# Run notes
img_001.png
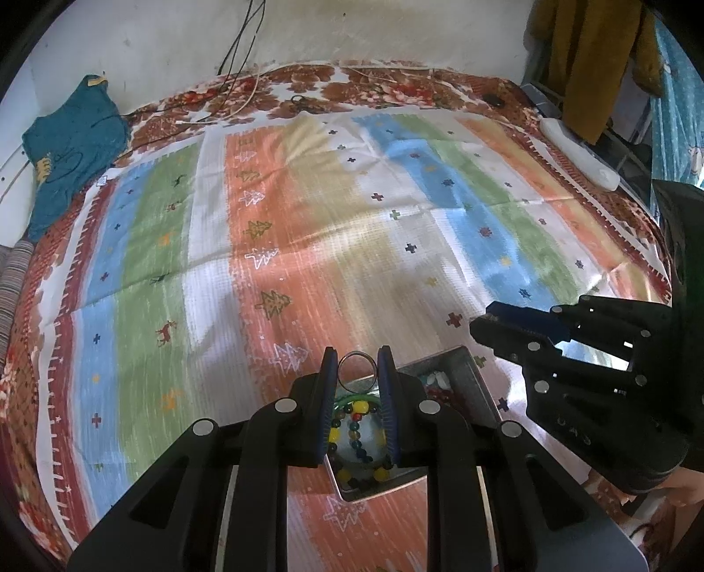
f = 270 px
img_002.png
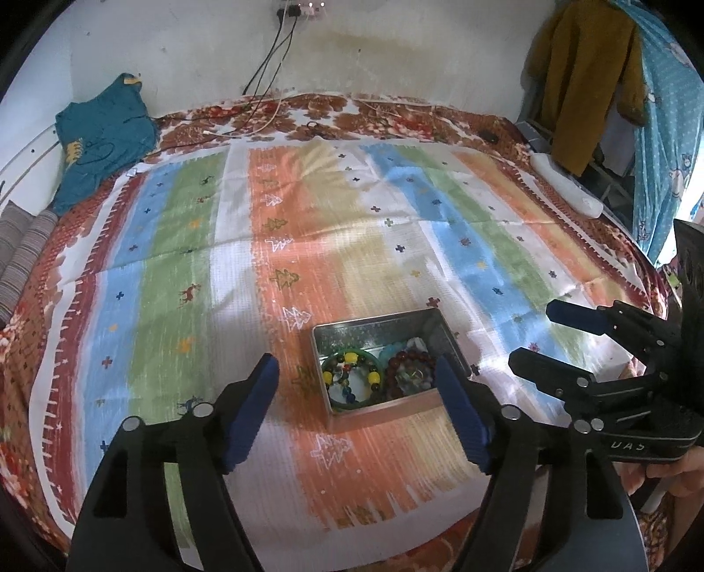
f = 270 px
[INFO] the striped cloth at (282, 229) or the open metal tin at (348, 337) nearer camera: The open metal tin.
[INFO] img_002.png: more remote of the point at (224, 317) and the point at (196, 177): The point at (196, 177).
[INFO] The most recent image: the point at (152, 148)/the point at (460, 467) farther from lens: The point at (152, 148).
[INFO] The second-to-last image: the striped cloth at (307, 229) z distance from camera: 350 millimetres.
